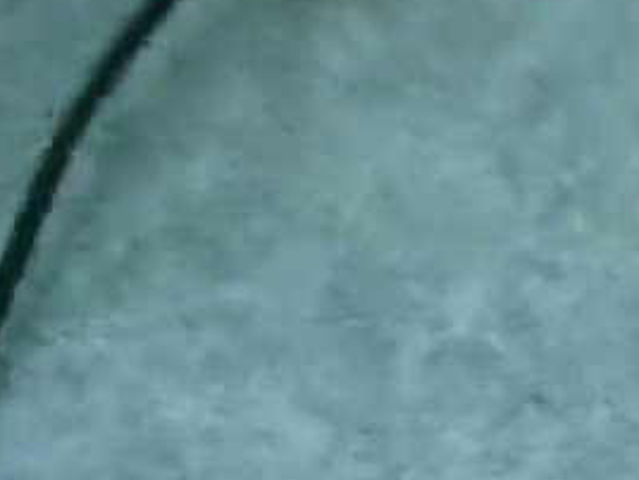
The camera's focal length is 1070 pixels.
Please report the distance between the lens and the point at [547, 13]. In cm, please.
15.5 centimetres.

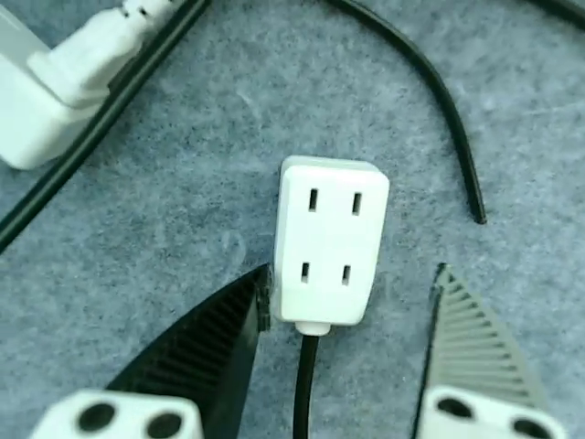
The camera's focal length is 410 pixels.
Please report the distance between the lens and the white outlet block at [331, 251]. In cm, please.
11.4 centimetres.

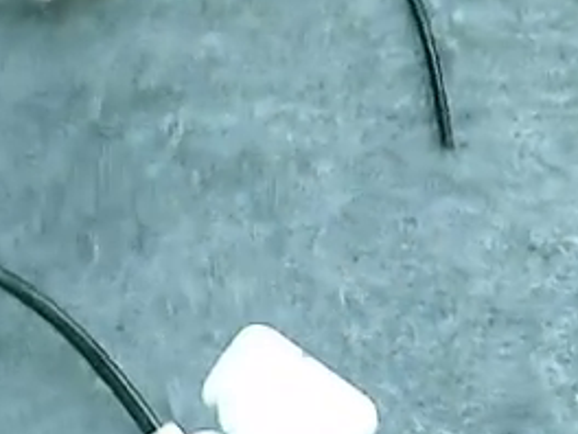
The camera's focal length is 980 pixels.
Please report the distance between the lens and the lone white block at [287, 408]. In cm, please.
13.4 centimetres.

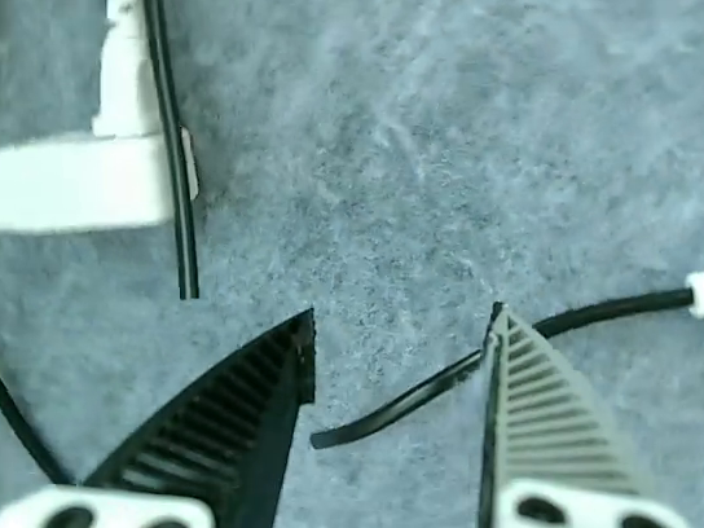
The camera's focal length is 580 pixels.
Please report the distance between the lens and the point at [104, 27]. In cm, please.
15.1 centimetres.

